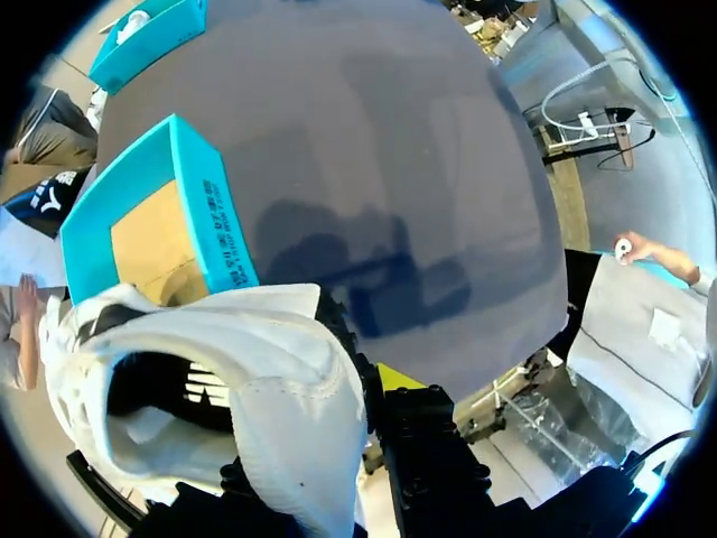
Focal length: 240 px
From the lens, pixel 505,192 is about 37.4cm away.
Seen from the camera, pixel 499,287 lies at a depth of 39.5cm.
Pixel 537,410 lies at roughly 119.7cm from the camera.
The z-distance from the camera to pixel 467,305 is 38.8cm.
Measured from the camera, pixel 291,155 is 31.4cm away.
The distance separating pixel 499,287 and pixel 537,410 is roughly 172.1cm.
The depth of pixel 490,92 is 34.3cm.
